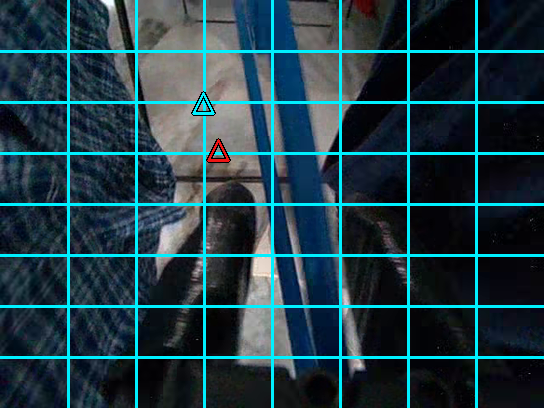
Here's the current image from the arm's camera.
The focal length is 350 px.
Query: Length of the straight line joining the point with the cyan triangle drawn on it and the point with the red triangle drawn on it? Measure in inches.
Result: 6.9 inches
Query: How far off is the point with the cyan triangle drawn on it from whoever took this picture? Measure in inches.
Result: 40.9 inches
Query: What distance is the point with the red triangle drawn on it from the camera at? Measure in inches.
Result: 38.2 inches
